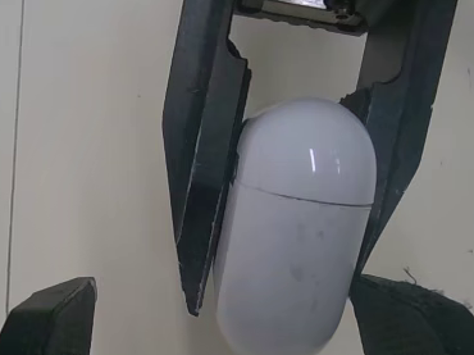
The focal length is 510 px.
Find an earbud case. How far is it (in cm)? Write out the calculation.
Pixel: (295, 232)
Edges: (223, 217), (361, 245)
Span in pixels = √((361 - 223)² + (245 - 217)²) = 141 px
Actual span ≈ 2.5 cm
Depth = focal length · actual span / span in pixels = 510 · 2.5 / 141 = 9.0 cm
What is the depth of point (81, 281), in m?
0.096
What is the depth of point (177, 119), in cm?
9.5
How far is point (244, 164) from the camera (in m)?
0.089
